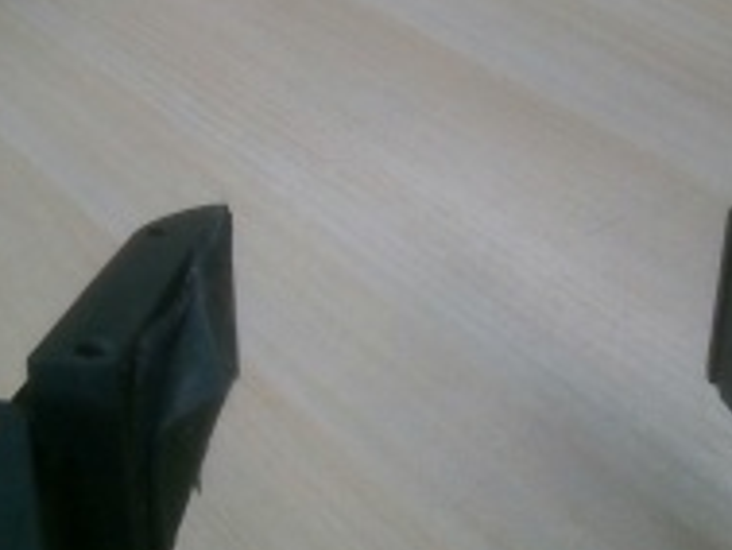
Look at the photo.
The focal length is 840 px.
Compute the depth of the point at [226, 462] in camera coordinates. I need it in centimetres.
15.9 cm
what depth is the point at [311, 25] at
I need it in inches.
8.0 in
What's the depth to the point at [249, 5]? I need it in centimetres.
21.2 cm
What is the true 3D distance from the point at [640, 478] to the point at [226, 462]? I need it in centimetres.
7.3 cm
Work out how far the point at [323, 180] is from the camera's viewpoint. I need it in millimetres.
182 mm
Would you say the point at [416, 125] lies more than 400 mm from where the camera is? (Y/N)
N
